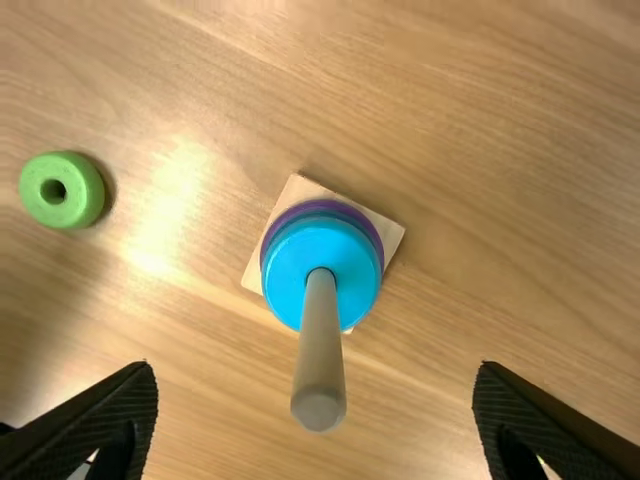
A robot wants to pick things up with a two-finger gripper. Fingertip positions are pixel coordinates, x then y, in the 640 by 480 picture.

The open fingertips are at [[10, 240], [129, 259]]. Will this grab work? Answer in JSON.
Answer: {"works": false, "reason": "misses"}

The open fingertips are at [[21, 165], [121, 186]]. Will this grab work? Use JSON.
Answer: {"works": true}

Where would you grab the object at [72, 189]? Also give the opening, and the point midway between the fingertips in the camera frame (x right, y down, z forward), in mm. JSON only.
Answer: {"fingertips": [[59, 135], [82, 242]], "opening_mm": 74, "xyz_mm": [-168, -36, 267]}

